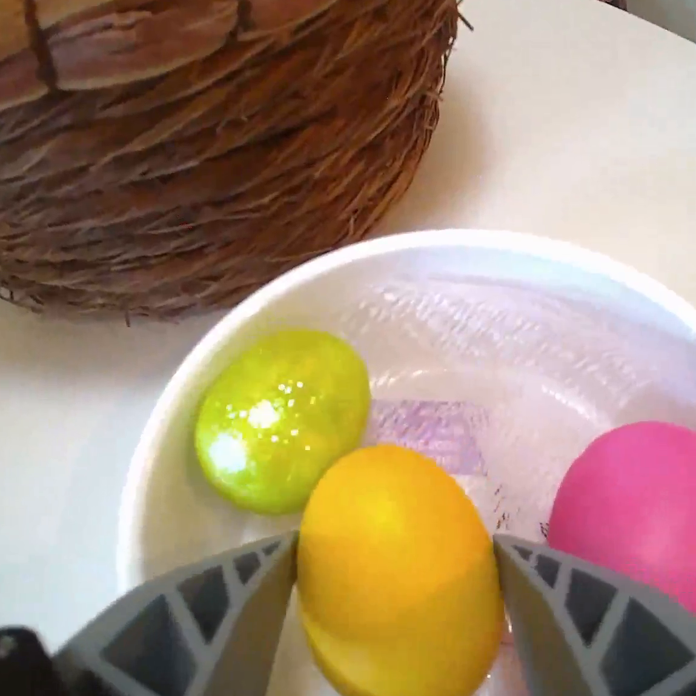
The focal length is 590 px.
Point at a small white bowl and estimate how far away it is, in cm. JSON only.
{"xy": [168, 460], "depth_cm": 12.2}
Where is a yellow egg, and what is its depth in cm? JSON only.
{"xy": [401, 577], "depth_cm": 10.5}
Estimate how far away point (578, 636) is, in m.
0.08
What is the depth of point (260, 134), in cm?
14.7
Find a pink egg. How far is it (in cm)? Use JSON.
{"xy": [650, 523], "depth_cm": 10.9}
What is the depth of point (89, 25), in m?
0.10
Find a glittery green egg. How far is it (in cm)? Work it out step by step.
Location: (282, 431)
Edge pixels: (215, 490), (348, 344)
Size in the image = sqrt((348 - 215)^2 + (490 - 344)^2) = 197 px
Real size ≈ 4.3 cm
Distance = focal length * real size / size in the image = 590 * 4.3 / 197 = 12.9 cm
